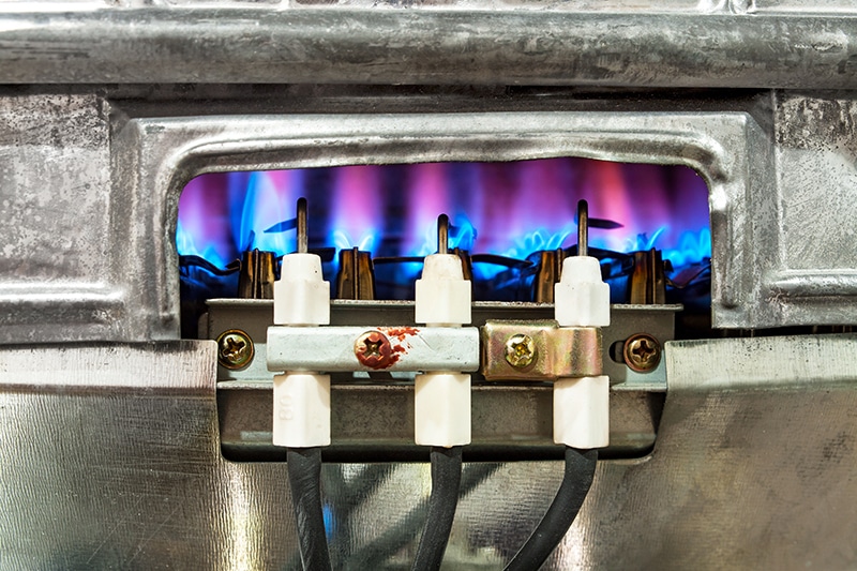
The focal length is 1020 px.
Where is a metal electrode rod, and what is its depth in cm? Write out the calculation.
Pixel: (583, 228)
Edge pixels: (583, 200), (583, 255)
Apparent size = 255 − 200 = 55 px
Physical size ≈ 1.1 cm
Depth = focal length × physical size ÷ apparent size = 1020 × 1.1 ÷ 55 = 20.4 cm
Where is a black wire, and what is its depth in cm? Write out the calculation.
Pixel: (309, 506)
Edge pixels: (301, 448), (315, 570)
Apparent size = √((315 − 301)² + (570 − 448)²) = 123 px
Physical size ≈ 2.2 cm
Depth = focal length × physical size ÷ apparent size = 1020 × 2.2 ÷ 123 = 18.2 cm
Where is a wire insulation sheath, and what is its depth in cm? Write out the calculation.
Pixel: (558, 511)
Edge pixels: (524, 570), (594, 450)
Apparent size = √((594 − 524)² + (570 − 450)²) = 139 px
Physical size ≈ 2.6 cm
Depth = focal length × physical size ÷ apparent size = 1020 × 2.6 ÷ 139 = 19.1 cm
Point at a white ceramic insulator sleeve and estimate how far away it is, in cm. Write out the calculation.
Pixel: (301, 410)
Edge pixels: (301, 447), (302, 373)
Apparent size = √((302 − 301)² + (447 − 373)²) = 74 px
Physical size ≈ 1.3 cm
Depth = focal length × physical size ÷ apparent size = 1020 × 1.3 ÷ 74 = 17.9 cm
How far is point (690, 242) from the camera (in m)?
0.213
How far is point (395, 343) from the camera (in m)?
0.184
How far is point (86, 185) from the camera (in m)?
0.185
